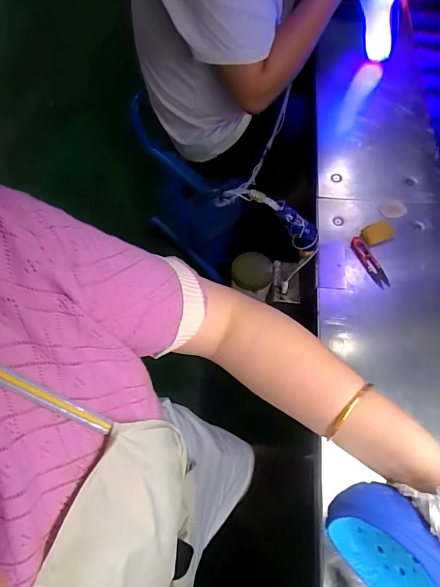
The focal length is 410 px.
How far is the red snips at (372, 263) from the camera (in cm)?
68.7
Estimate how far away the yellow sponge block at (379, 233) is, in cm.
72.0
